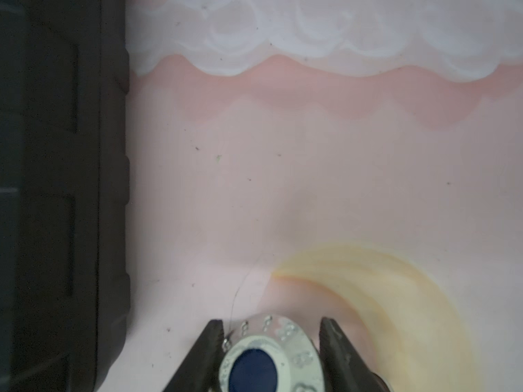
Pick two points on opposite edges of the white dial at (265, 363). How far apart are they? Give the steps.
Physical size ≈ 3.2 cm
Opposite edges: (221, 363), (320, 363)
Size in pixels = 320 - 221 = 99 px
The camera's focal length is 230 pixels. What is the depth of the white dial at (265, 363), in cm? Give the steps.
Distance from the camera = focal length × physical size / size in pixels = 230 × 3.2 / 99 = 7.4 cm
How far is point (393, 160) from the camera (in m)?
0.150
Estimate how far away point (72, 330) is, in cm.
9.5
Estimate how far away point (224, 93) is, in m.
0.157
